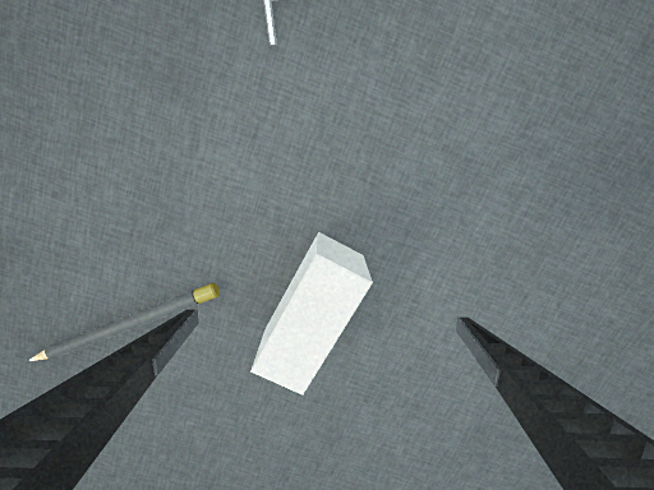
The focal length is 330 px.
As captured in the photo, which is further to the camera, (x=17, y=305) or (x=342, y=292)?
(x=17, y=305)

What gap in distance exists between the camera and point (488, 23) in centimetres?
17.4

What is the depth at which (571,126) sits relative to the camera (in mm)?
187

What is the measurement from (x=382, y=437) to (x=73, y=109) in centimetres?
29.1

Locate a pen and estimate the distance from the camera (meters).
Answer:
(129, 322), 0.210 meters

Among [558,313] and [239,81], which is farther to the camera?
[558,313]

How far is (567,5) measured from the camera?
0.562 feet

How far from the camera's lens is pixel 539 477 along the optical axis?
0.842 ft

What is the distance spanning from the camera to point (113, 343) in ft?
0.739

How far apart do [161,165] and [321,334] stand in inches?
5.25

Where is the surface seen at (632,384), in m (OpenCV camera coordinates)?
(0.215, 0.098, 0.234)

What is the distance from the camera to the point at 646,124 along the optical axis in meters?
0.187

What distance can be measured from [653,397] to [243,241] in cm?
30.6

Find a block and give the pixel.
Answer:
(312, 314)

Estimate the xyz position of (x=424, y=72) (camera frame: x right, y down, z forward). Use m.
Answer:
(0.053, -0.094, 0.180)

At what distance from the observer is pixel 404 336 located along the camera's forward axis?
0.223 meters

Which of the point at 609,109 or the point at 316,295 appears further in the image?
the point at 609,109

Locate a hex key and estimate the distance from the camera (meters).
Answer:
(270,22), 0.170 meters

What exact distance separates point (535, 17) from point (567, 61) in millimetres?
29

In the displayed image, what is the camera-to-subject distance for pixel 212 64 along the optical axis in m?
0.179
